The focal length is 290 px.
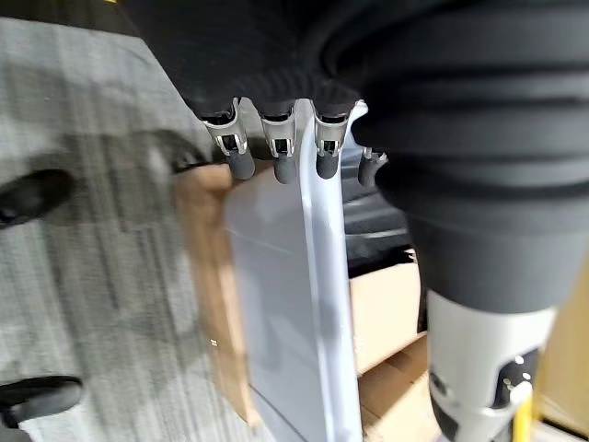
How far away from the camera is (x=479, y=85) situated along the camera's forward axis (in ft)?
0.15

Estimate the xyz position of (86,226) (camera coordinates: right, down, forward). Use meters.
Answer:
(-0.373, -0.021, 0.505)

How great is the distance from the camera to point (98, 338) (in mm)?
526

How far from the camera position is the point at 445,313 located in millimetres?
69

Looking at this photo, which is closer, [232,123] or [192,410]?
[232,123]

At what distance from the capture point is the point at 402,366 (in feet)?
1.30

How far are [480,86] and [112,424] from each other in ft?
2.41

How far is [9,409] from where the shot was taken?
1.454ft

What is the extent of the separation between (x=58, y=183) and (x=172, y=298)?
0.28m

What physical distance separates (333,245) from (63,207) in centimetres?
49.5

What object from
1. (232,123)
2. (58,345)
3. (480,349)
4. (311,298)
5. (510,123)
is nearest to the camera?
(510,123)

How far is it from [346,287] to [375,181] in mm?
186

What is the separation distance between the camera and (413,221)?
0.07 m

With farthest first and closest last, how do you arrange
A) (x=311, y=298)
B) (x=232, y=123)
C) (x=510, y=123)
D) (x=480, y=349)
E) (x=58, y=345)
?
(x=58, y=345)
(x=311, y=298)
(x=232, y=123)
(x=480, y=349)
(x=510, y=123)

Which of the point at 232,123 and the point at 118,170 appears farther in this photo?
the point at 118,170

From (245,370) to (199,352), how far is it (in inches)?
7.31

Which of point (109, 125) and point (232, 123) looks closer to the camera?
point (232, 123)

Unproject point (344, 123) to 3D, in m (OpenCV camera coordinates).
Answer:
(0.021, -0.054, 0.137)

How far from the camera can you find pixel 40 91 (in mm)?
459

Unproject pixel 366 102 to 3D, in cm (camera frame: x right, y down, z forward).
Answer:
(1.4, -2.9, 6.3)

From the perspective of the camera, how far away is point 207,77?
7.7 centimetres

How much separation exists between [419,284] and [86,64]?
63.8cm

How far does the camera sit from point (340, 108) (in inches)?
4.66
